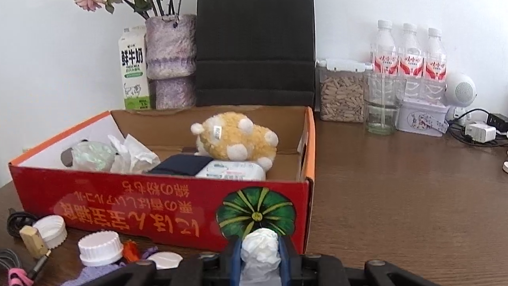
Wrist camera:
Query: Would a line sliding down from the top of the photo reach the yellow plush toy before the crumpled white tissue?
Result: Yes.
Query: Is a leftward sweep from the image centre the one that risks meeting the red cardboard box at (121,203)?
Result: Yes.
Query: For someone standing in front of the camera and facing it, is the red cardboard box at (121,203) to their left or right?
Result: Right.
Query: If the yellow plush toy were picked up and set down right beside the crumpled white tissue, would it have moved mostly away from the camera or toward the camera?
Result: Toward the camera.
